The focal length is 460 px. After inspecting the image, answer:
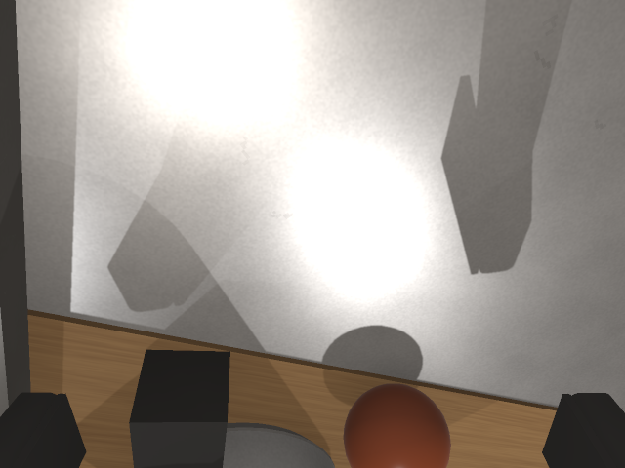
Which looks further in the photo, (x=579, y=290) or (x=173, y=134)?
(x=579, y=290)

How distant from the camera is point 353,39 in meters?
0.078

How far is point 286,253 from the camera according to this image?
103 mm

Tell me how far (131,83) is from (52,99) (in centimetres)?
1.4

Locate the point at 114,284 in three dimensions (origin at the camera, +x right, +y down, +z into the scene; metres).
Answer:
(-0.044, 0.011, 0.103)

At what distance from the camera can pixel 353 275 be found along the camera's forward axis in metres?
0.109

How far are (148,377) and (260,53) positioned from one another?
3.02 inches

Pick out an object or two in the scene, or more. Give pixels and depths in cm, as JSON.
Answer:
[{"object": "ball", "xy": [395, 430], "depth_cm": 11.2}, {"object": "block", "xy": [181, 409], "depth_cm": 10.2}]

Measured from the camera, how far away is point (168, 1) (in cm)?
7.1

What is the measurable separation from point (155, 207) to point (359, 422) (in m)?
0.074

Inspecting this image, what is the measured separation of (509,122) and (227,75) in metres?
0.054

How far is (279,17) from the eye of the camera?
0.244 ft

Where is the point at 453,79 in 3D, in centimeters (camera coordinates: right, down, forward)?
(2.6, -2.8, 8.4)

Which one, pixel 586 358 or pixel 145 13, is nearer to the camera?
pixel 145 13

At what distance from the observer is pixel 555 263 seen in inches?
4.49

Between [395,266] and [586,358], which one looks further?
[586,358]

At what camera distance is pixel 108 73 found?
0.251 feet

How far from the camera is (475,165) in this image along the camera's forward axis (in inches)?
3.73
